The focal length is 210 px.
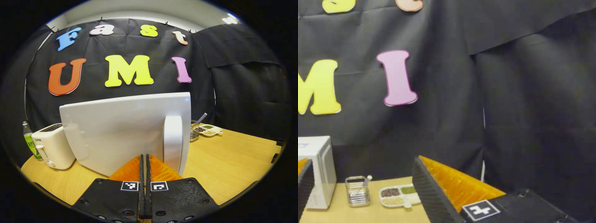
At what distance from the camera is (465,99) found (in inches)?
43.07

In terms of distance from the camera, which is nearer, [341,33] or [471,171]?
[341,33]

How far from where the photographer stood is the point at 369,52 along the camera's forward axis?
2.962ft

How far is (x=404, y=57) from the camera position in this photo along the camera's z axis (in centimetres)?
96.1

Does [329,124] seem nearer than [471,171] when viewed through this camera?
Yes

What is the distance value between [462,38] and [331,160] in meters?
0.95

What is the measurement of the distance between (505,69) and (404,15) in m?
0.60

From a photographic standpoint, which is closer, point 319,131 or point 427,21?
point 319,131

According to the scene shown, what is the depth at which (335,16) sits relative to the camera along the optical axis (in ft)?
2.73

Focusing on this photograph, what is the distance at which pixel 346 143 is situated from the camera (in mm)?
858

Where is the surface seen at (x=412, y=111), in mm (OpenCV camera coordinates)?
(-164, -4, 984)

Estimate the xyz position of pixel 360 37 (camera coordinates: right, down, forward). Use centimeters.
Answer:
(-39.8, -41.5, 88.8)

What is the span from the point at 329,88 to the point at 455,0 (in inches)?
36.08

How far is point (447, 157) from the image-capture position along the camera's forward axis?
41.86 inches

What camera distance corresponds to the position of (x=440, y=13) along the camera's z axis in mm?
1051

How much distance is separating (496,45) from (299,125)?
1.04m

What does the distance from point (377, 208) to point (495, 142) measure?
2.266ft

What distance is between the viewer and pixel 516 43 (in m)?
0.87

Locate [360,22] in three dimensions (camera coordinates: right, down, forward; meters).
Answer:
(-0.399, -0.515, 0.890)

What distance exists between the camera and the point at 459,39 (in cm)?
108.6

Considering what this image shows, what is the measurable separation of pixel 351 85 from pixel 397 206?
2.109 feet
